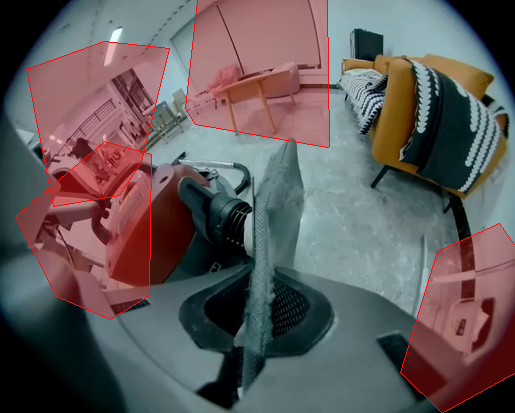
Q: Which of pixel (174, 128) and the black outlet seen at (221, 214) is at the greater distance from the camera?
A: pixel (174, 128)
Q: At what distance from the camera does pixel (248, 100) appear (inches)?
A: 81.3
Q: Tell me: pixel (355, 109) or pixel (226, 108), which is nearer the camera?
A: pixel (355, 109)
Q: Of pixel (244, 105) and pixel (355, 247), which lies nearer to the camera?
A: pixel (355, 247)
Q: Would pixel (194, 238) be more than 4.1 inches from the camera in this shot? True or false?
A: True
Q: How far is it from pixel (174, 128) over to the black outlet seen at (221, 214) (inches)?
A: 165.9
